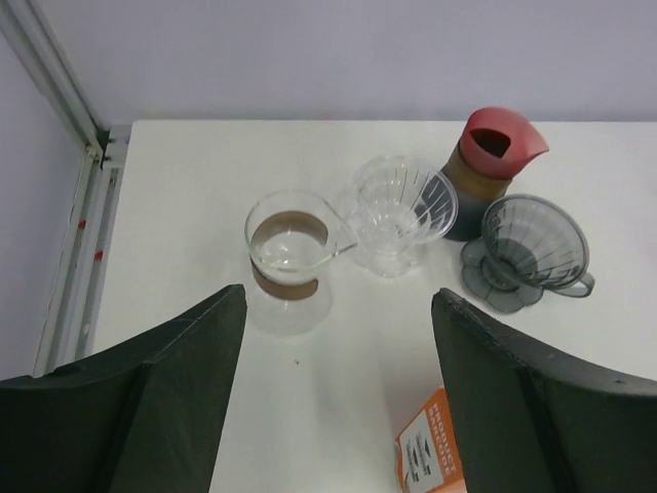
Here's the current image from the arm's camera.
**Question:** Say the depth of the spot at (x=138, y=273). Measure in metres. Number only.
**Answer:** 0.411

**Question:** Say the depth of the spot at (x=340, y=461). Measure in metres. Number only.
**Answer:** 0.345

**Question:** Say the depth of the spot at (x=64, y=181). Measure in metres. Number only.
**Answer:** 0.472

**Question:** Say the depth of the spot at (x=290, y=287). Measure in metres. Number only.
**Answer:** 0.313

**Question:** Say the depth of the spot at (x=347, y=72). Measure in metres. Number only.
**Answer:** 0.493

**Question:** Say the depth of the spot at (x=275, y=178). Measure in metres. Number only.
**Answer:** 0.490

